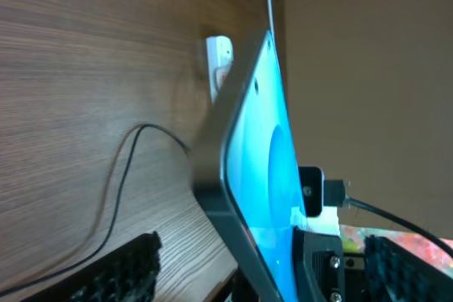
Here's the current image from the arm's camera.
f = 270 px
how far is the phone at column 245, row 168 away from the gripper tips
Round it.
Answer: From the fingertips, the distance to the phone at column 245, row 168 comes to 4 cm.
